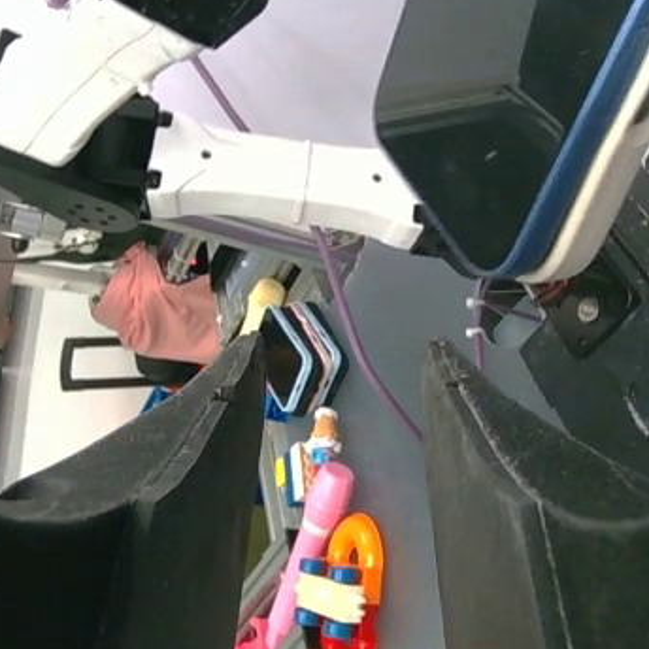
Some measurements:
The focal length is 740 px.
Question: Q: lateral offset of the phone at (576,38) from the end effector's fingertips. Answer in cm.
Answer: 4.1 centimeters right

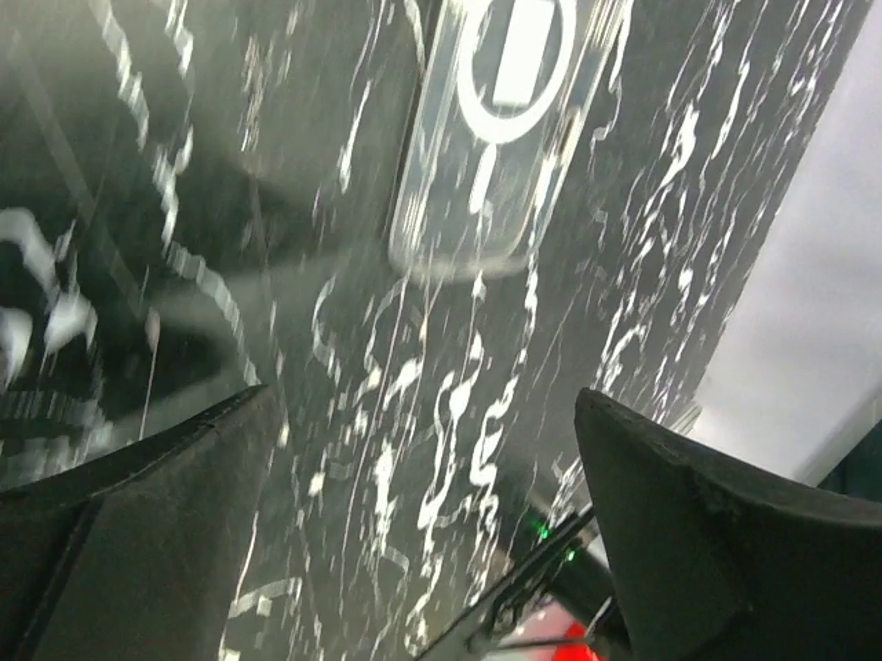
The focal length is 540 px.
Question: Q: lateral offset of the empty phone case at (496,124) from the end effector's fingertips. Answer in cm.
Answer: 2.4 centimeters right

